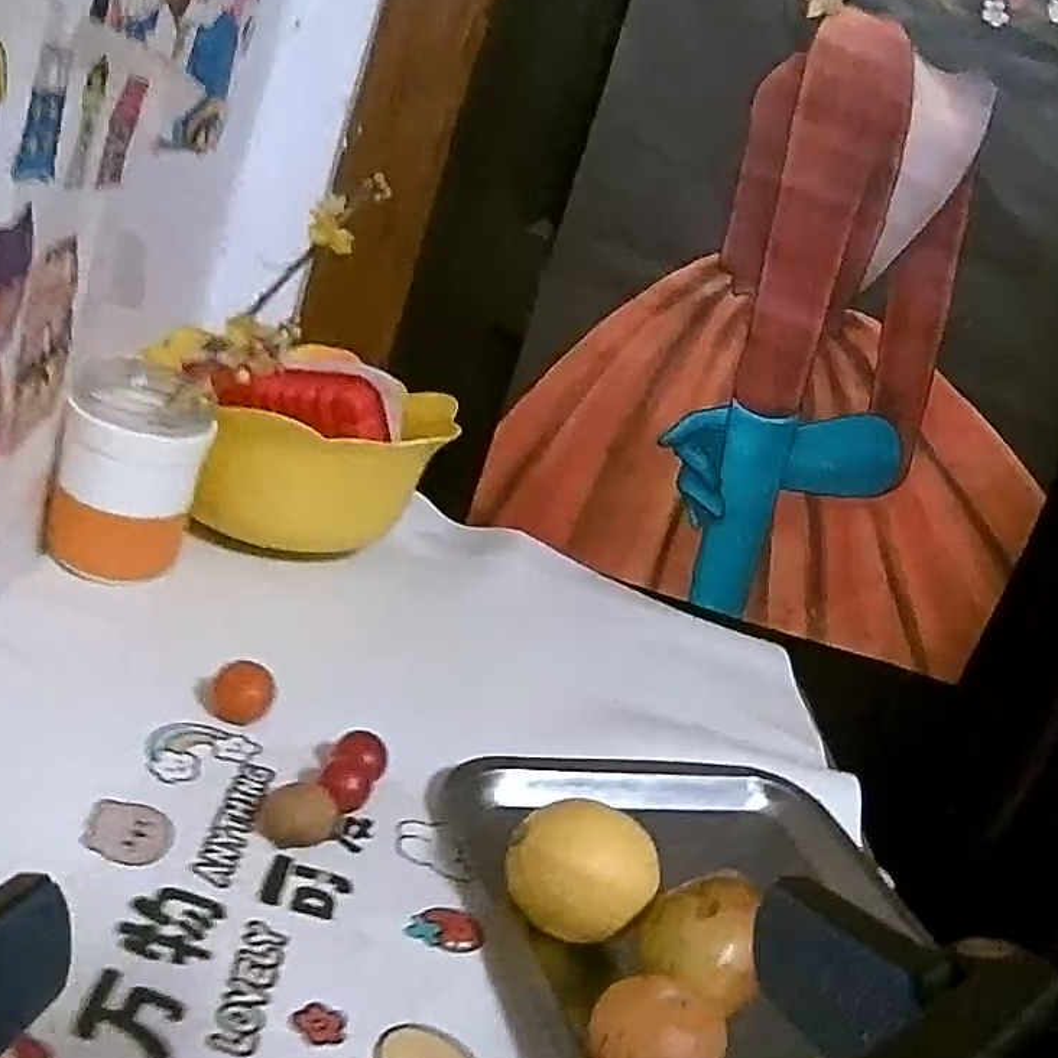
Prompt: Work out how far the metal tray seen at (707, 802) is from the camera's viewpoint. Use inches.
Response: Approximately 20.7 inches

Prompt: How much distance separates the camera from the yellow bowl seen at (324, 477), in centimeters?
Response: Approximately 62.8 centimeters

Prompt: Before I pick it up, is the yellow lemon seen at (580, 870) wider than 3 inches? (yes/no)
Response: No

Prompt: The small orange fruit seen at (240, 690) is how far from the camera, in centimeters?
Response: Approximately 48.7 centimeters

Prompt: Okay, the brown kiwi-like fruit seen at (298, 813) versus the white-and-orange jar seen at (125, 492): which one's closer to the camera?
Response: The brown kiwi-like fruit

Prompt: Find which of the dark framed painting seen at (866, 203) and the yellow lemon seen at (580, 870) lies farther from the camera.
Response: The dark framed painting

